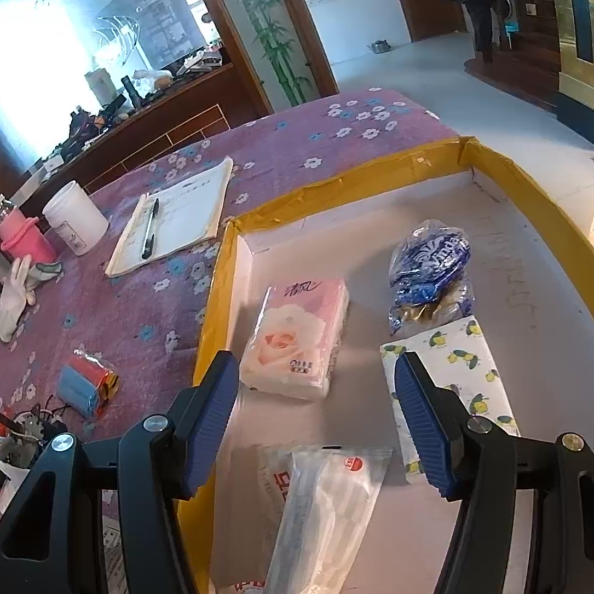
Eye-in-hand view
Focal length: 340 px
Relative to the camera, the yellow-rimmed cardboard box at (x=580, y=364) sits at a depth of 13.3 cm.
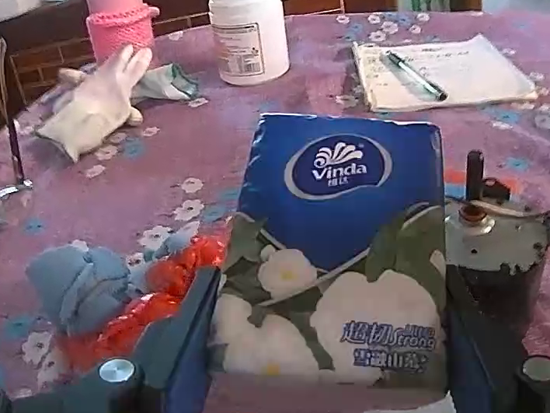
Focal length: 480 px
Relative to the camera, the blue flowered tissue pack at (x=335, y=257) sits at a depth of 10.4 cm.
